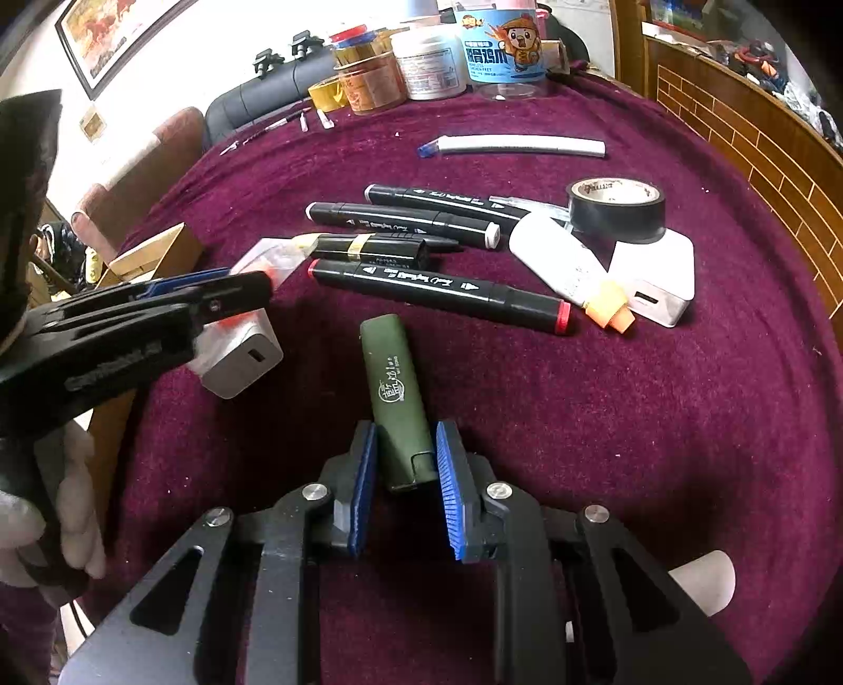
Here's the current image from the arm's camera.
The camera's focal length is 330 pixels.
To slide the orange cap at 609,305 to the horizontal centre of the photo, which way should it move, left or right?
Left
Two claims: the white charger block at 236,359 is to the left of the orange cap at 609,305, or the white charger block at 236,359 is to the right of the orange cap at 609,305, from the camera's view. Which direction appears in the true claim: left or right?
Left
